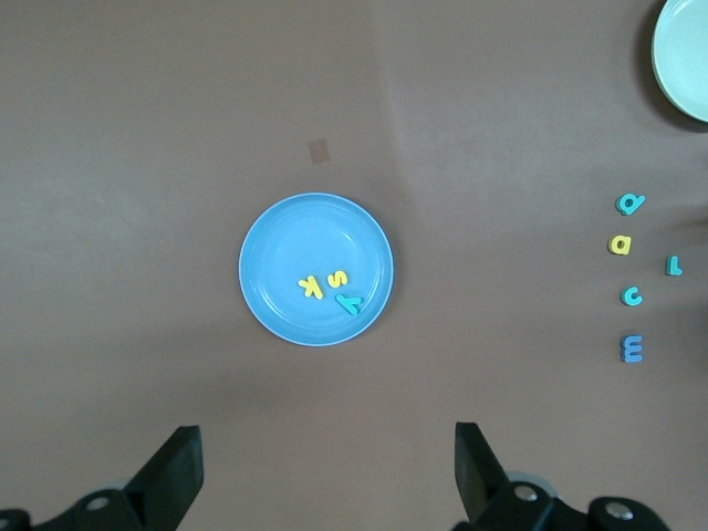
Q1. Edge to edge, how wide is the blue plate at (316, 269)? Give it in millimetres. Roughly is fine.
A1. 197 millimetres

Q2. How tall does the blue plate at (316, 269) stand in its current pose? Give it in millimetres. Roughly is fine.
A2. 19 millimetres

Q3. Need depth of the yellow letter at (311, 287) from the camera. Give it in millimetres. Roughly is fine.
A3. 566 millimetres

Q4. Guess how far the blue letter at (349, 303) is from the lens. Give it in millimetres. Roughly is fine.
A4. 566 millimetres

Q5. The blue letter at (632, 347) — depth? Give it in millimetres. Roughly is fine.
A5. 578 millimetres

